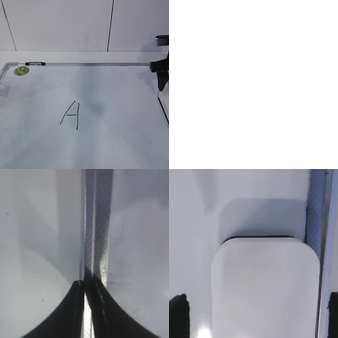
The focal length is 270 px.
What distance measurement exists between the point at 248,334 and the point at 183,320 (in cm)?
7.9

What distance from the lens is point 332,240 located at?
7.34 inches

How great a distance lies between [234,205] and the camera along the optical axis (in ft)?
0.555

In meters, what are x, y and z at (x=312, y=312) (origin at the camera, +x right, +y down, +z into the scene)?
(0.039, 0.039, 0.177)

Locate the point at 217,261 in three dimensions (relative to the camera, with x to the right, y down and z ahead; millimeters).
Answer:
(-21, 5, 163)

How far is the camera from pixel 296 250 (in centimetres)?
16.2

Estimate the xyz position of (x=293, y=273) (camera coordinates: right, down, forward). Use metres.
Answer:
(0.025, 0.013, 0.168)

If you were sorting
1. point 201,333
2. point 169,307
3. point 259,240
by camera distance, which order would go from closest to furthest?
point 169,307 < point 259,240 < point 201,333

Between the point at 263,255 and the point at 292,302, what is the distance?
3.9cm

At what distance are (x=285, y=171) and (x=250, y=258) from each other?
0.058 m

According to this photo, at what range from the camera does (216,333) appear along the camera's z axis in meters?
0.180

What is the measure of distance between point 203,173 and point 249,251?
54 mm

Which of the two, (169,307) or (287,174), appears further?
(287,174)

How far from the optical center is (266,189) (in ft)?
0.548

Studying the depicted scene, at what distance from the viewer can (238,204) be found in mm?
169

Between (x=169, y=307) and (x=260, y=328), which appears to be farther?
(x=260, y=328)

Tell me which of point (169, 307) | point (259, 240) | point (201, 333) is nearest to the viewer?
point (169, 307)

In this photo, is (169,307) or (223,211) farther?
(223,211)

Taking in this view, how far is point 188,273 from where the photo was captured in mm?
186

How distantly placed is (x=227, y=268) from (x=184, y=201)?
0.049 metres

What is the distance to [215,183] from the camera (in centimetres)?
16.5

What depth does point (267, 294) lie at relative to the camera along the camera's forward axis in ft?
0.565

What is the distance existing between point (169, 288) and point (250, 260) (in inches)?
2.57
